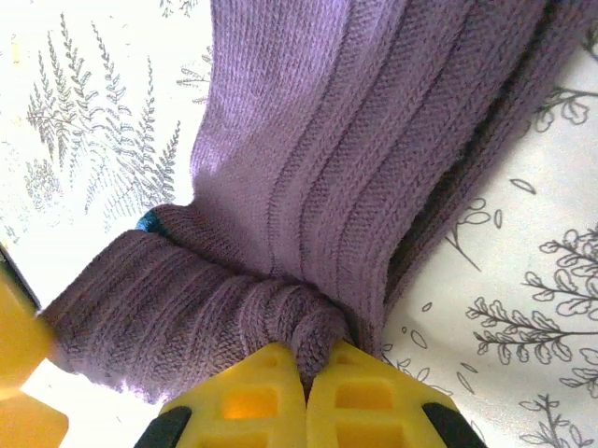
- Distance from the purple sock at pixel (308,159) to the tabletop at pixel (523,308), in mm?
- 57 mm
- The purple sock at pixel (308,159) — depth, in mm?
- 88 mm
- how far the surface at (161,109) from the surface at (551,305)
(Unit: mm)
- 136 mm
